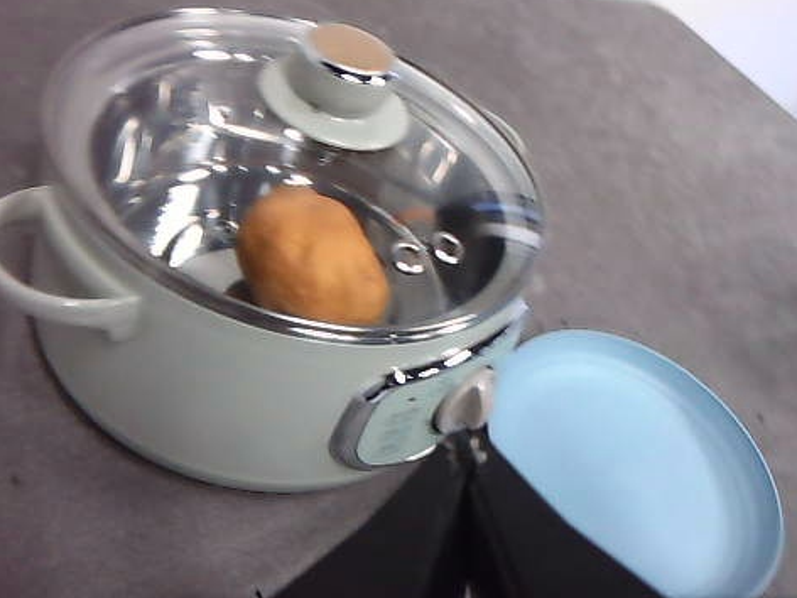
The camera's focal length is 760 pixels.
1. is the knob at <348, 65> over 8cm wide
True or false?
false
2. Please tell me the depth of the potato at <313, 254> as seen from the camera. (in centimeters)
about 37.1cm
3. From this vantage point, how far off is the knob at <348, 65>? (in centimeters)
about 33.2cm
